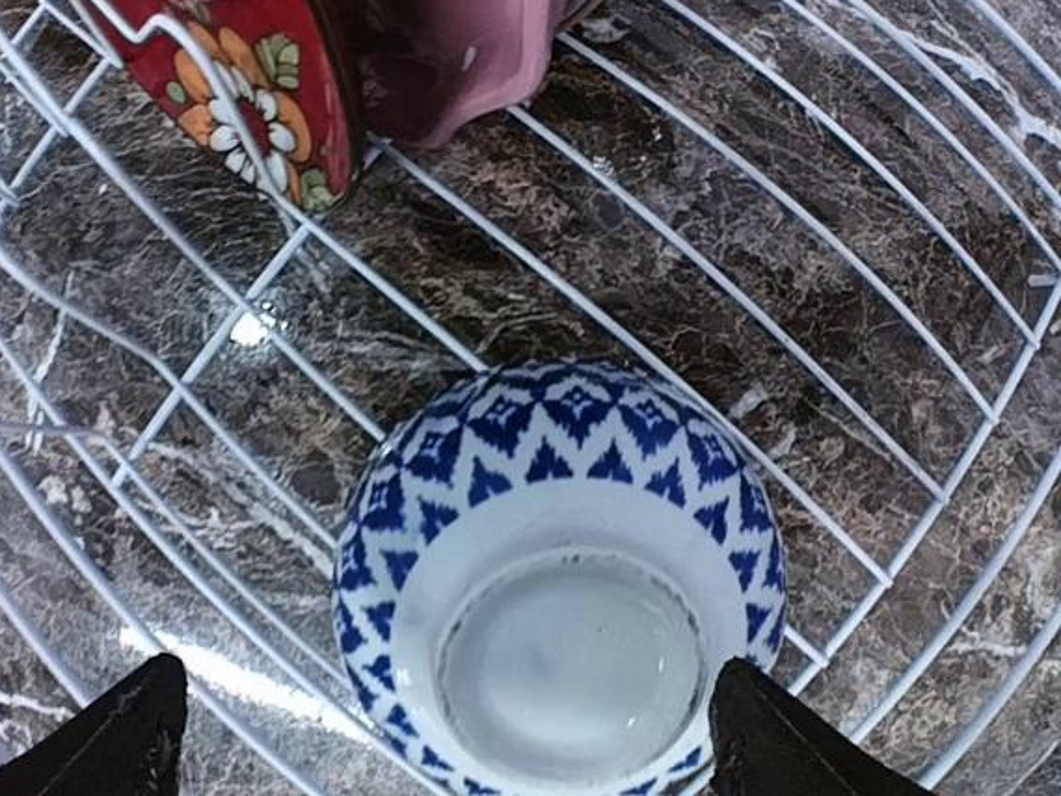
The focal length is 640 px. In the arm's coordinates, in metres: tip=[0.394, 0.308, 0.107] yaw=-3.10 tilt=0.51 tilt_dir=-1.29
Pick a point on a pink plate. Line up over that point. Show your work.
Pink plate: at (451, 15)
Going straight down, the gripper lands at: (459, 677)
Offset right in the image ≈ -0.002 m
Offset up in the image ≈ 0.134 m
Image right, in the arm's axes = (cos(yaw), sin(yaw)) = (cos(-3.10), sin(-3.10)) = (-0.999, -0.042)
Image up, in the arm's axes = (-sin(yaw), cos(yaw)) = (0.042, -0.999)
Move = offset right × image right + offset up × image up = -0.002 × (-0.999, -0.042) + 0.134 × (0.042, -0.999) = (0.008, -0.134) m
New position = tip + move = (0.394, 0.308) + (0.008, -0.134) = (0.402, 0.174) m
Length of the move = √(0.008² + (-0.134)²) = 0.134 m
Lined up before the move (within 0.02 m)? 0.134 ≥ 0.02, so no
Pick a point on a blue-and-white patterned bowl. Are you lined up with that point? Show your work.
Blue-and-white patterned bowl: at (563, 555)
Going straight down, the gripper lands at: (459, 677)
Offset right in the image ≈ 0.018 m
Offset up in the image ≈ 0.022 m
Image right, in the arm's axes = (cos(yaw), sin(yaw)) = (cos(-3.10), sin(-3.10)) = (-0.999, -0.042)
Image up, in the arm's axes = (-sin(yaw), cos(yaw)) = (0.042, -0.999)
Move = offset right × image right + offset up × image up = 0.018 × (-0.999, -0.042) + 0.022 × (0.042, -0.999) = (-0.017, -0.023) m
New position = tip + move = (0.394, 0.308) + (-0.017, -0.023) = (0.377, 0.285) m
Length of the move = √((-0.017)² + (-0.023)²) = 0.029 m
Lined up (within 0.02 m)? 0.029 ≥ 0.02, so no
